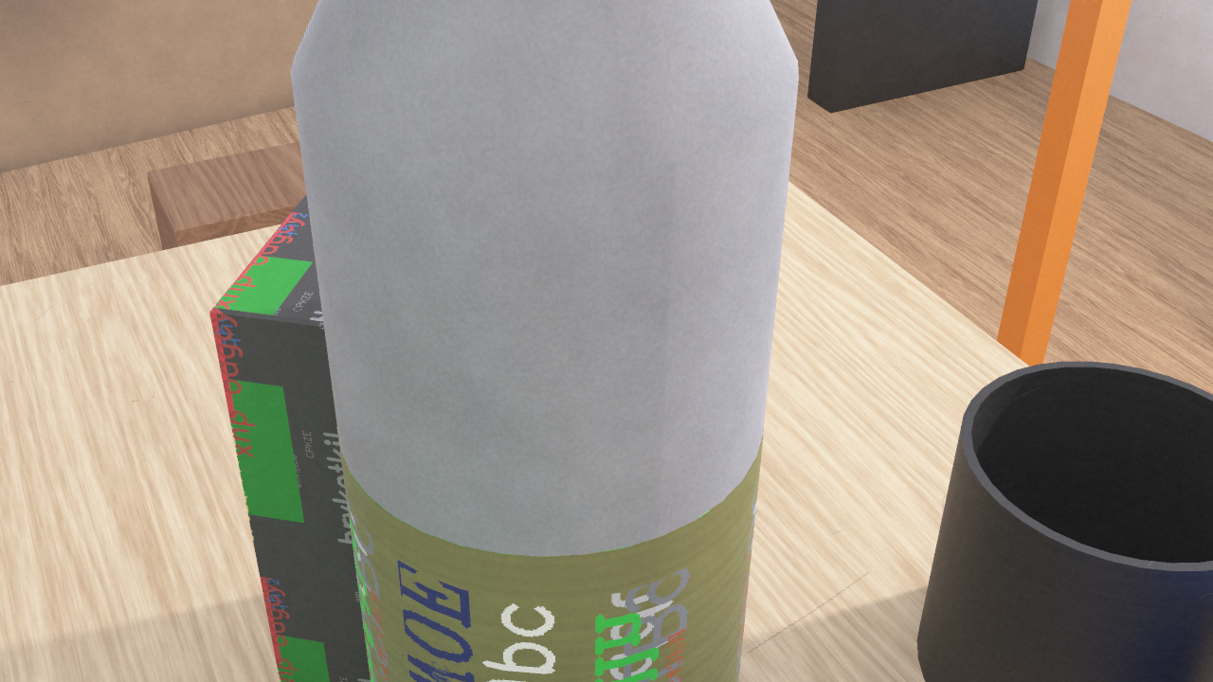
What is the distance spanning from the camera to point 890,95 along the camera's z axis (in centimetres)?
291.0

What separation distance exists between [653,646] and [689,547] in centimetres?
2.4

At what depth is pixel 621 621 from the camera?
255mm

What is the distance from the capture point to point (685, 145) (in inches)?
7.98

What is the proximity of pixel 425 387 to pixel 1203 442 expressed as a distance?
27.7cm

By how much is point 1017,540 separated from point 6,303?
1.465ft

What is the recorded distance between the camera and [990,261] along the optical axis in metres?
2.366

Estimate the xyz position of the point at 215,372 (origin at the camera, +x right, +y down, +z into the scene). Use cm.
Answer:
(-16.1, 1.3, 54.8)

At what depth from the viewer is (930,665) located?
1.355 feet

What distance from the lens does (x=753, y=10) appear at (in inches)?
8.46

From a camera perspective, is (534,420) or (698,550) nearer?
(534,420)

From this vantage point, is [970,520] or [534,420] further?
[970,520]

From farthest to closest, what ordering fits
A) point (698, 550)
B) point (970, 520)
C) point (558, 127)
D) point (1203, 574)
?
point (970, 520) → point (1203, 574) → point (698, 550) → point (558, 127)

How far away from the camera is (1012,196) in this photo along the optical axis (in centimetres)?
256.6

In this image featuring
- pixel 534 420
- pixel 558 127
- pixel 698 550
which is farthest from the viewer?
pixel 698 550

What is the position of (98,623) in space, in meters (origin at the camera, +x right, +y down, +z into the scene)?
(-0.166, 0.092, 0.434)

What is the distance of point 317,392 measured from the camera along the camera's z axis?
29.9 cm

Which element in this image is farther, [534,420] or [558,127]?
[534,420]

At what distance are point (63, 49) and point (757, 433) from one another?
8.481 ft

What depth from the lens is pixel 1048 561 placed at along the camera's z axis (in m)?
0.350

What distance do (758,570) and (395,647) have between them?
0.207 m

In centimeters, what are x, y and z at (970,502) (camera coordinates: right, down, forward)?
(10.2, 4.5, 37.2)

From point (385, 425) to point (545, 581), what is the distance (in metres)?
0.041
